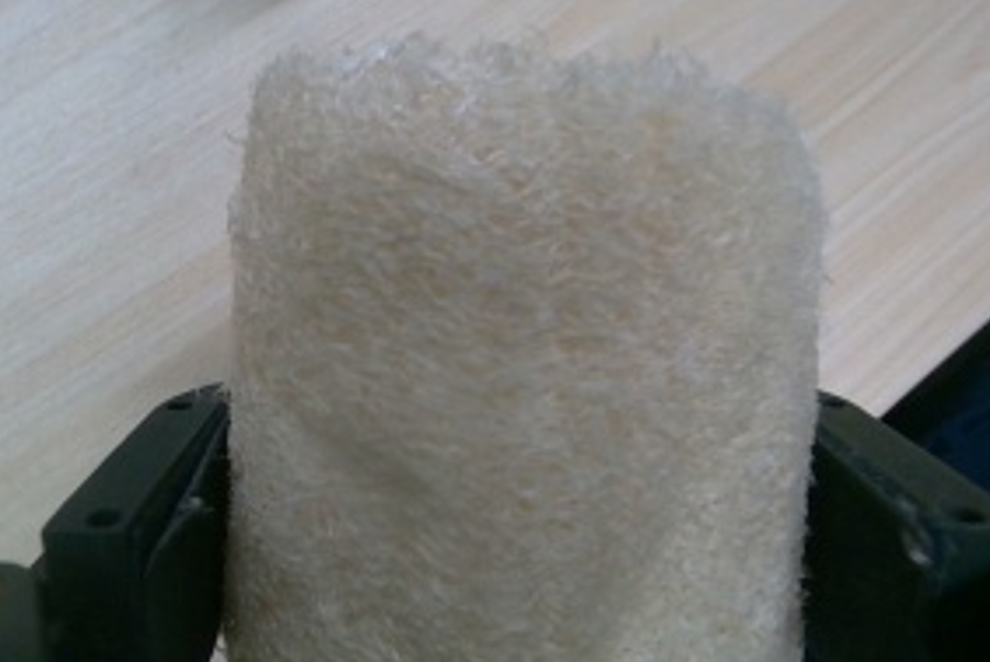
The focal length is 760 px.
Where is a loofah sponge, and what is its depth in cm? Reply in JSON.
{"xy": [529, 222], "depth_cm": 6.5}
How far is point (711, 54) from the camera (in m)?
0.191
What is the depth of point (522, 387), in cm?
6.7
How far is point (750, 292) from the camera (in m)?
0.071
